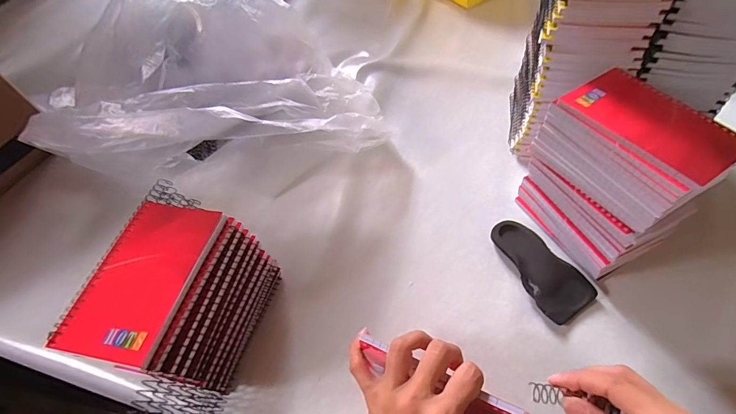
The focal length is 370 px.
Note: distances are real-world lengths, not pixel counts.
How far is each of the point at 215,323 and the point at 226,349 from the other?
35 mm

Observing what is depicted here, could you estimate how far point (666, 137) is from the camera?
291 mm

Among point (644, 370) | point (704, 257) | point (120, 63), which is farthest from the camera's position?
point (120, 63)

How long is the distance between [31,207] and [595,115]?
684mm

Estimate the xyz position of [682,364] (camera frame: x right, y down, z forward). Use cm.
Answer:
(29.0, 14.5, 32.9)

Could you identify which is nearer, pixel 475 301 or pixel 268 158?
pixel 475 301

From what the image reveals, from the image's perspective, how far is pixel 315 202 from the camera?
0.49m

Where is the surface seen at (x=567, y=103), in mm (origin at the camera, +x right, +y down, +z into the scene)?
(181, -94, 326)

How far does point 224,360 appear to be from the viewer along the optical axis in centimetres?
34.7

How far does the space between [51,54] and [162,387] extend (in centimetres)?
84.8

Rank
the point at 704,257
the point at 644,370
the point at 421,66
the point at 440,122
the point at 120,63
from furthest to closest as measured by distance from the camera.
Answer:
the point at 421,66 → the point at 440,122 → the point at 120,63 → the point at 704,257 → the point at 644,370

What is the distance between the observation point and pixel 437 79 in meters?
0.61

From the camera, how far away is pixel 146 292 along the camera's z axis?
0.30 metres

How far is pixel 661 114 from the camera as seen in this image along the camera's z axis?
307 millimetres

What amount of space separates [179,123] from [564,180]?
15.55 inches

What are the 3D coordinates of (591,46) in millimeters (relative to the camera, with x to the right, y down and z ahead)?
(215, -155, 344)

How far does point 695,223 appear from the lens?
410mm

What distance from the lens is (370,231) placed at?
0.46 m

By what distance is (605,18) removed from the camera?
1.062 feet

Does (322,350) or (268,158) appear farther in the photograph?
(268,158)

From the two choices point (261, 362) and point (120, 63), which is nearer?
point (261, 362)

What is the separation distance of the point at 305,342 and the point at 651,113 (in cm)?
38.9

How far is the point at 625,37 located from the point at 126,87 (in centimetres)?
52.7
